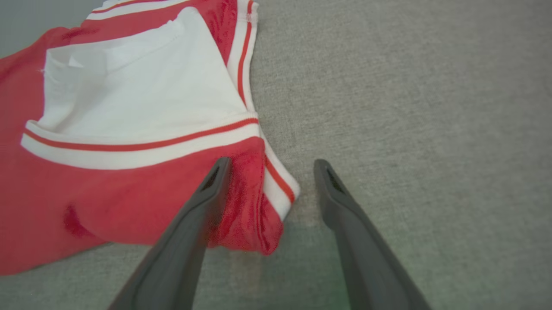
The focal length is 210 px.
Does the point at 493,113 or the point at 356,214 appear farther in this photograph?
the point at 493,113

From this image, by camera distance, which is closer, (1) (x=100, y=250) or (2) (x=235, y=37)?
(1) (x=100, y=250)

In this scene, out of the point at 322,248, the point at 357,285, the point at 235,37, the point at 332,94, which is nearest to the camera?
the point at 357,285

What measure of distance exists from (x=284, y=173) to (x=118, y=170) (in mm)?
92

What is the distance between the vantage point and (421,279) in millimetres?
82

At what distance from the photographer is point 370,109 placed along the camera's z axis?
0.113 meters

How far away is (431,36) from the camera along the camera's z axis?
5.05 inches

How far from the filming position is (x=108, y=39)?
0.178 m

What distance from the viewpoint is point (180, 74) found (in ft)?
0.456

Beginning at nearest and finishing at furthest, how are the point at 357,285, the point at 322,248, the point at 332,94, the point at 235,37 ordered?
the point at 357,285
the point at 322,248
the point at 332,94
the point at 235,37

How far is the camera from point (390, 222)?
0.091 meters

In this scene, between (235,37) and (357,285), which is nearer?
(357,285)

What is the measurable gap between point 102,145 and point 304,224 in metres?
0.125

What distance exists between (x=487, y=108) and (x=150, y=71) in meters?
0.205

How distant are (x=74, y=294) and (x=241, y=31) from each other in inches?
7.29

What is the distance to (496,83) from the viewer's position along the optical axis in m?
0.109

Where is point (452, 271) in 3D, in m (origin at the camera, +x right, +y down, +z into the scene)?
(0.072, 0.048, 0.081)

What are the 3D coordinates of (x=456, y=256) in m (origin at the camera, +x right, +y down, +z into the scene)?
(0.074, 0.043, 0.083)

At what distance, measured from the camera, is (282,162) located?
109 millimetres

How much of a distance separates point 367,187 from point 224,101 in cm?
8.9

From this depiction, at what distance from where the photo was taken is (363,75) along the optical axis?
0.123 metres

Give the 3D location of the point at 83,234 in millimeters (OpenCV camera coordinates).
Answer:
(-102, 43, 108)
